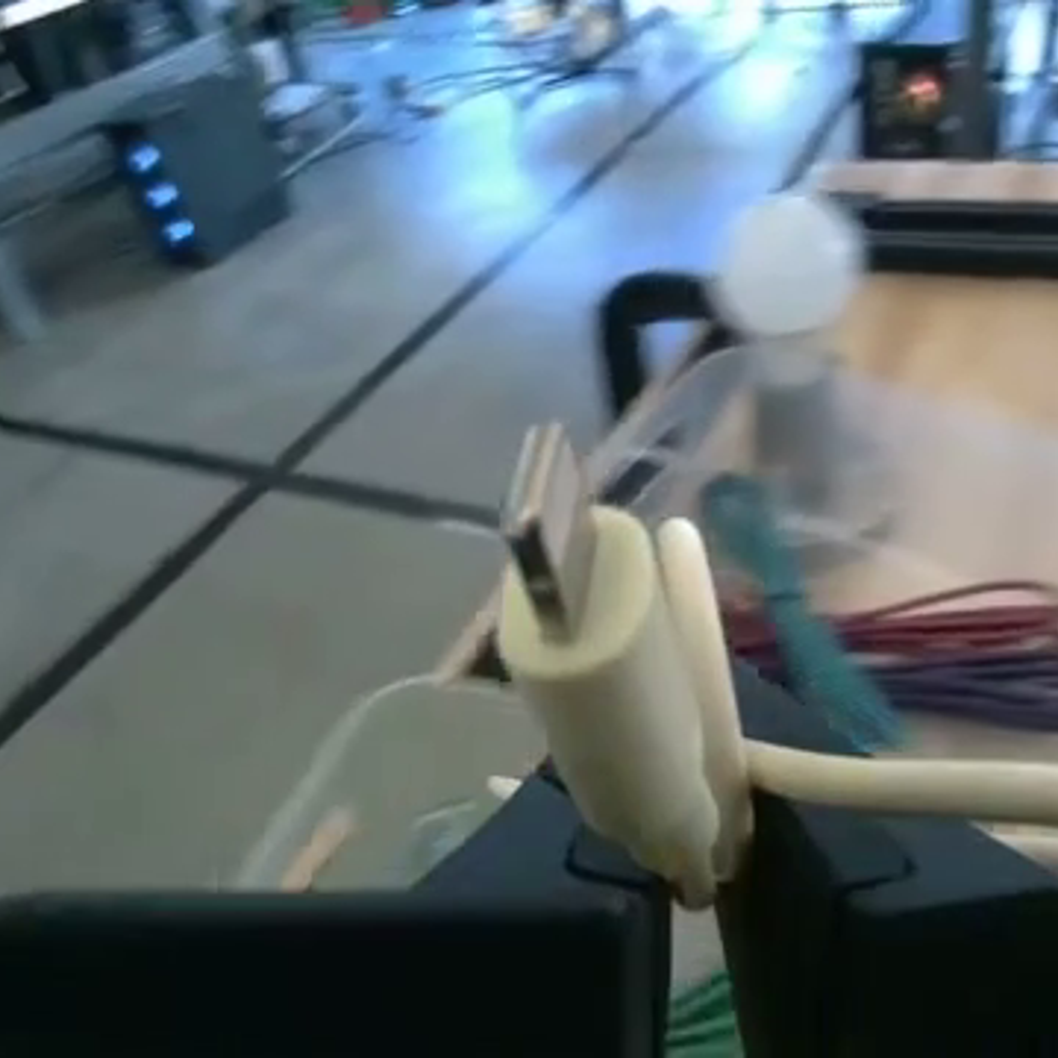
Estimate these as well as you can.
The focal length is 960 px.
<question>For a two-finger grasp, how wide is the white bulb at x=792, y=248 (inches)? Format: JSON</question>
<answer>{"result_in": 2.2}</answer>
